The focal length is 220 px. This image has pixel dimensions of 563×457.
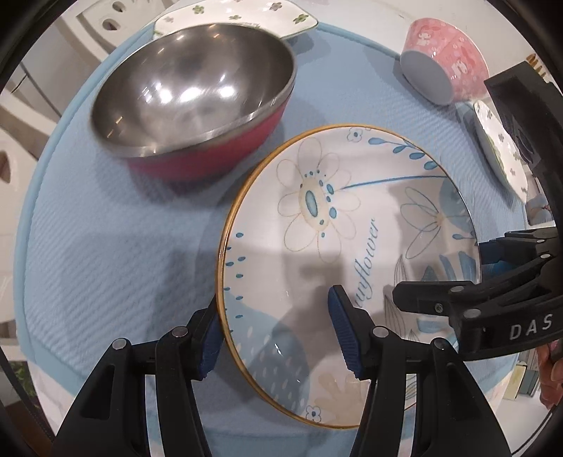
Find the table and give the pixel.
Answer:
(369, 21)

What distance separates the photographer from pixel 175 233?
132 millimetres

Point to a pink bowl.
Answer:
(447,59)

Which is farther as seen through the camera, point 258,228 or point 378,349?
point 258,228

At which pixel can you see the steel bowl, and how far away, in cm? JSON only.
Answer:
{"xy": [190, 94], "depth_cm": 13.9}

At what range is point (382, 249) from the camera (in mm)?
139

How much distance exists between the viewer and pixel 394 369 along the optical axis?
53 millimetres

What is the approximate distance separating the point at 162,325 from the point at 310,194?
128 mm

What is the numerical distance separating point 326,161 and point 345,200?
0.096 ft

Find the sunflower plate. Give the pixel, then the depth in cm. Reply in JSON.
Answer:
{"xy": [316, 210], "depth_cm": 13.0}

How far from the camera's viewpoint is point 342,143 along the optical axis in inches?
4.70

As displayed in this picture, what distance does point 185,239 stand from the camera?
0.133m

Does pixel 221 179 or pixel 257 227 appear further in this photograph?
pixel 221 179

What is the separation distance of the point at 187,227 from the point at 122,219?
0.055 metres

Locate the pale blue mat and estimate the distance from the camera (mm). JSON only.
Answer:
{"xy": [105, 229], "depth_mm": 125}

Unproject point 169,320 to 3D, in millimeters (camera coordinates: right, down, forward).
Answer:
(-73, 56, 121)

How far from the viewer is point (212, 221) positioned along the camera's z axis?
5.40 inches

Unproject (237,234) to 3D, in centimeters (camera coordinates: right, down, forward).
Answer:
(-2.0, -0.1, 10.3)

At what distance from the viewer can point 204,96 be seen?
0.142 metres

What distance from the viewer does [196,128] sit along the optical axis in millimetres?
138

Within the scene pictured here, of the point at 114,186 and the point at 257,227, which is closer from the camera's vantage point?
the point at 257,227

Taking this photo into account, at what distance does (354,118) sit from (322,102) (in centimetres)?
3.3

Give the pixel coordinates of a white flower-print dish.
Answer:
[239, 13]
